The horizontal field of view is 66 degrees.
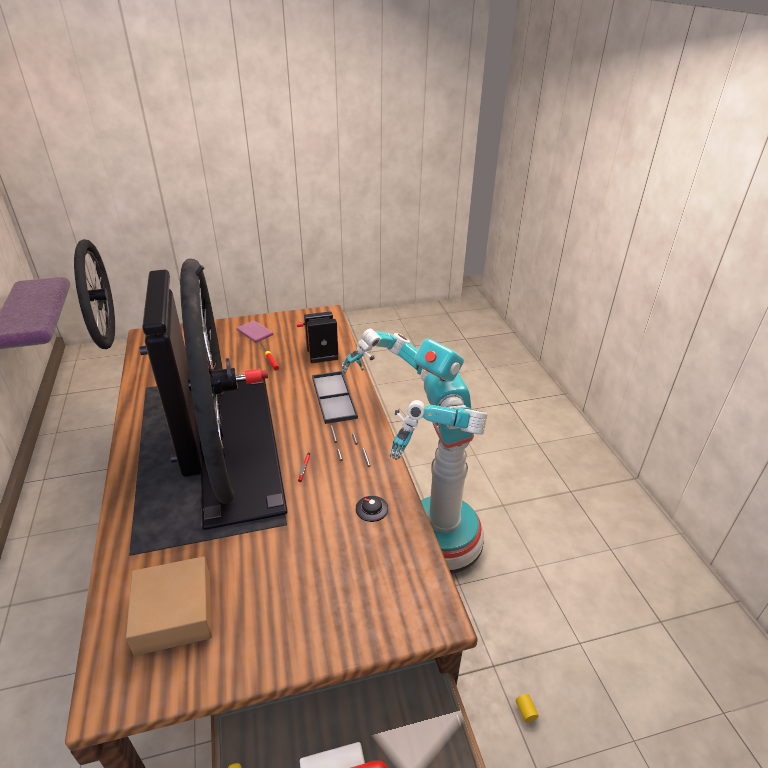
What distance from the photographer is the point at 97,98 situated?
3.487 m

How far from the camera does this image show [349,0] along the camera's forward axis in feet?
11.559

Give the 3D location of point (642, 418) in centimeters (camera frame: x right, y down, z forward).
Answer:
(140.5, 18.8, 320.1)

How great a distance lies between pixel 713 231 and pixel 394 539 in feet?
6.225

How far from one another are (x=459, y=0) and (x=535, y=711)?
3915 millimetres

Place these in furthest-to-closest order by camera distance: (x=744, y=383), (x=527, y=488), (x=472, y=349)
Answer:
(x=472, y=349) > (x=527, y=488) > (x=744, y=383)

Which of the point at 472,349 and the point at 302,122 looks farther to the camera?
the point at 472,349

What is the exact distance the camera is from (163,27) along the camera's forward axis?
3368 mm

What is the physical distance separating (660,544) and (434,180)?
286.0cm

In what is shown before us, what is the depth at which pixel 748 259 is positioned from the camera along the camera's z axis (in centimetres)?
238.7

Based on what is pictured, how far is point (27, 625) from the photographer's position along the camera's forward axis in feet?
8.429

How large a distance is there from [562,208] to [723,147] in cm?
127.9

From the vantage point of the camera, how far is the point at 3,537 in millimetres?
2907

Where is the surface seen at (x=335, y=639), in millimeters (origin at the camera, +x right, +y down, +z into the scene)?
(-144, 760, 1752)

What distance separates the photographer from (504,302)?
4682 millimetres

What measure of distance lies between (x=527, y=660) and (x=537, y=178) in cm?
293.6

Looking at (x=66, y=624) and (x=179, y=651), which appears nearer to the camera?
(x=179, y=651)

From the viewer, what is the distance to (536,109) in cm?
379.5

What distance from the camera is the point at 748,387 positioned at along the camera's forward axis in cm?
248.0

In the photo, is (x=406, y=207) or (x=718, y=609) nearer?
(x=718, y=609)

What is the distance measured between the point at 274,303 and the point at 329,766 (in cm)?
344.1

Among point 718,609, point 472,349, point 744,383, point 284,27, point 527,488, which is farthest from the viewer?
point 472,349

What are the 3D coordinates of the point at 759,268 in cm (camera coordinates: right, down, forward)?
(149.5, -46.0, 234.3)
